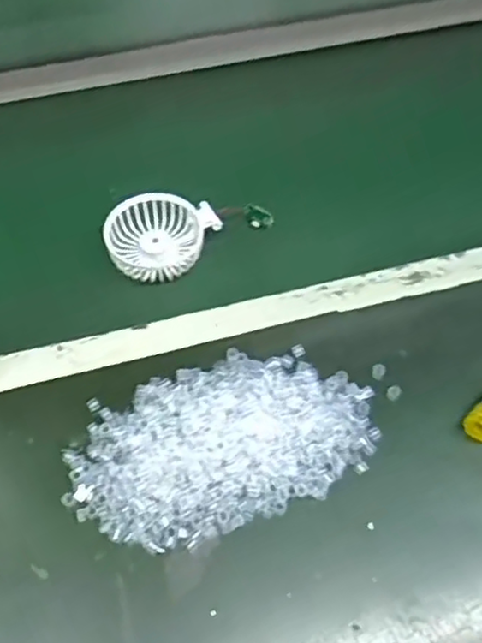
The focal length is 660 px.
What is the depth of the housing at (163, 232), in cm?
63.1
